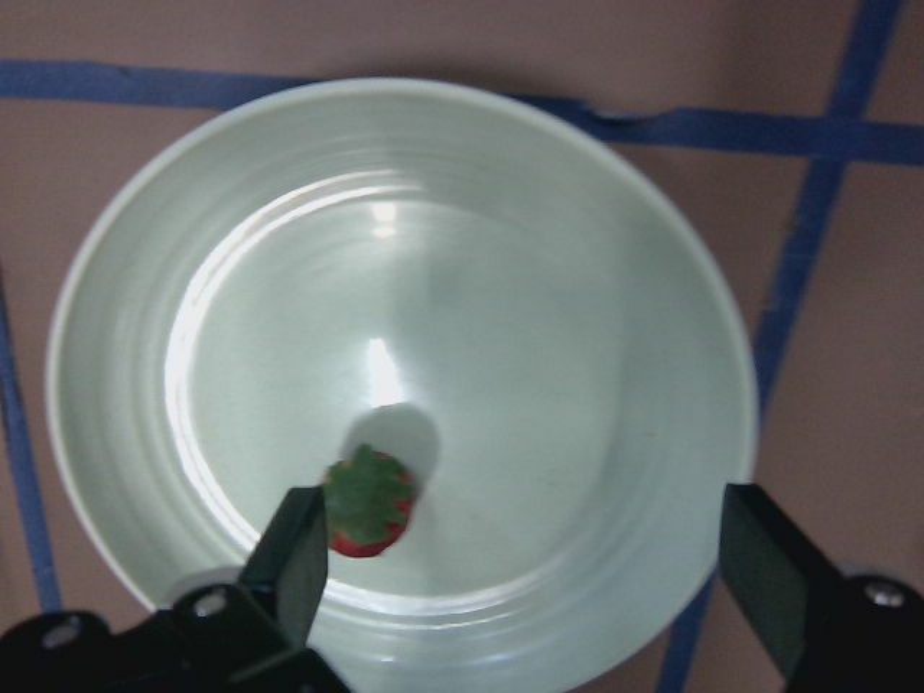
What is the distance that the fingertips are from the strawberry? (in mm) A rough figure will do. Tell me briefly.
The distance separating the strawberry from the fingertips is 62 millimeters.

